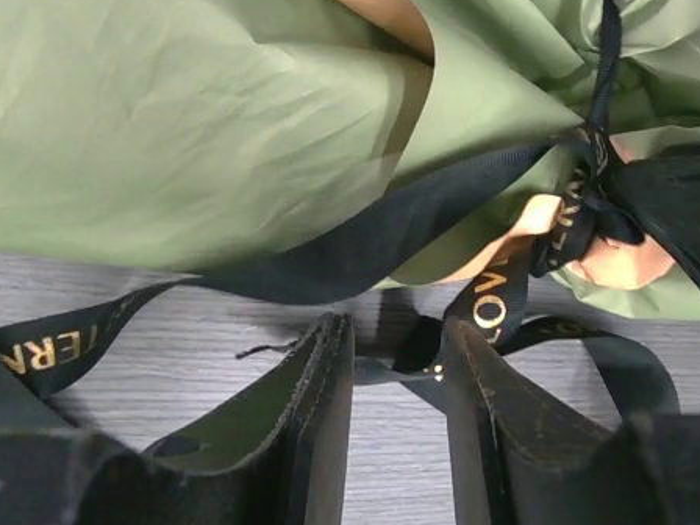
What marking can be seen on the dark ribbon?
The dark ribbon has gold-coloured capital letters printed on it.

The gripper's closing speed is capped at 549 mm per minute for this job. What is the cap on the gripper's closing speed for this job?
The gripper's closing speed is capped at 549 mm per minute.

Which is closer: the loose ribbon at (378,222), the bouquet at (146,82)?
From the camera's viewpoint, the closer of the loose ribbon at (378,222) and the bouquet at (146,82) is the bouquet.

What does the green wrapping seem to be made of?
Paper or a thin paper-like sheet

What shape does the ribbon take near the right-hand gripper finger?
It curves over in an arch-like loop.

